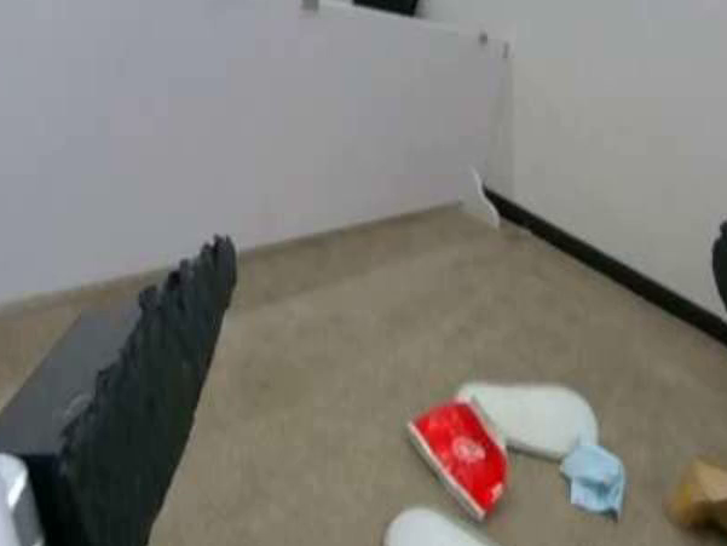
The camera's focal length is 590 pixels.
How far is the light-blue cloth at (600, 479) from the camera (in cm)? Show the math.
Real size ≈ 9.8 cm
Edge pixels: (561, 470), (624, 485)
Size in pixels = √((624 − 561)² + (485 − 470)²) = 65 px
Depth = focal length × real size / size in pixels = 590 × 9.8 / 65 = 89.0 cm
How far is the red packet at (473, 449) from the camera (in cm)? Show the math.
Real size ≈ 9.9 cm
Edge pixels: (440, 476), (496, 432)
Size in pixels = √((496 − 440)² + (476 − 432)²) = 71 px
Depth = focal length × real size / size in pixels = 590 × 9.9 / 71 = 82.3 cm
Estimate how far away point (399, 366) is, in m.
1.073
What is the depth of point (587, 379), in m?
1.223
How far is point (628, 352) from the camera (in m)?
1.370
